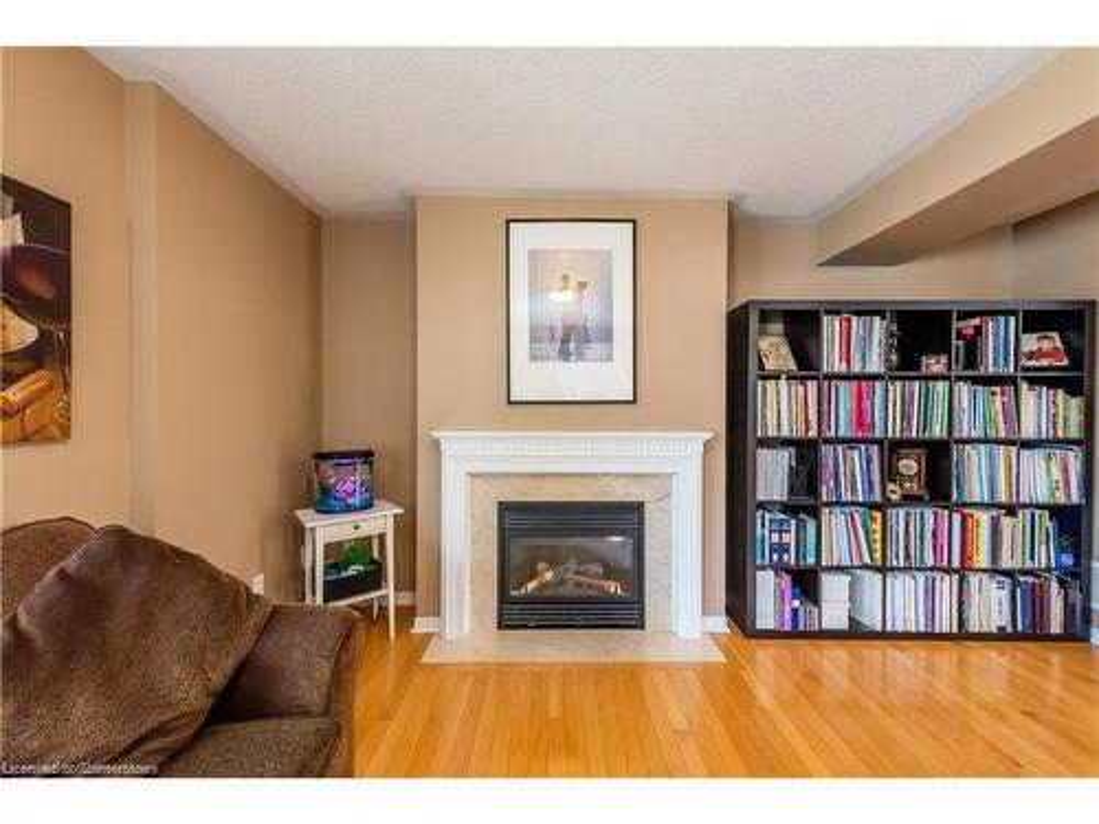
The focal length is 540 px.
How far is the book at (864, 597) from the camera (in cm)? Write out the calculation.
Endpoints: (867, 569), (867, 630)
Physical span ≈ 32.9 cm
Span in pixels = 630 − 569 = 61 px
Depth = focal length × physical span / span in pixels = 540 × 32.9 / 61 = 291.2 cm
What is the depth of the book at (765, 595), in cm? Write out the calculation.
Endpoints: (765, 569), (766, 630)
Physical span ≈ 32.5 cm
Span in pixels = √((766 − 765)² + (630 − 569)²) = 61 px
Depth = focal length × physical span / span in pixels = 540 × 32.5 / 61 = 287.7 cm
